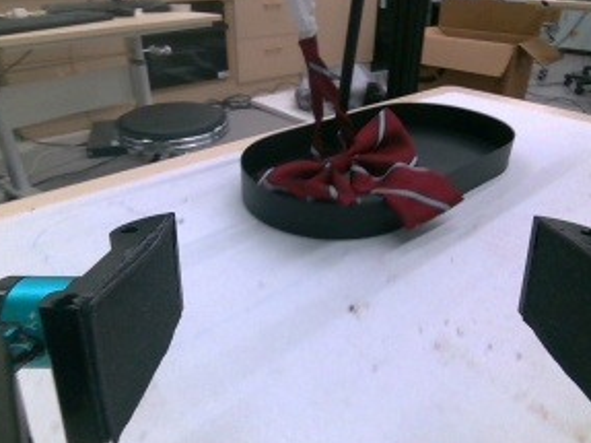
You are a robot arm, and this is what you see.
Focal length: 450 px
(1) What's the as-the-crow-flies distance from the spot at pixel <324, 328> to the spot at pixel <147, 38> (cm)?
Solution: around 258.9 centimeters
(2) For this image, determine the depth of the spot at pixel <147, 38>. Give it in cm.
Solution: around 245.4 centimeters
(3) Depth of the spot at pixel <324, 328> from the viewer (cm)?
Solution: around 24.3 centimeters
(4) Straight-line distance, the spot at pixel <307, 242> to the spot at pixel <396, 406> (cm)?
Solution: around 14.0 centimeters
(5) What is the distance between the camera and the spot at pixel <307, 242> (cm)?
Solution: around 31.6 centimeters
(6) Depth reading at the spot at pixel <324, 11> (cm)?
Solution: around 298.5 centimeters
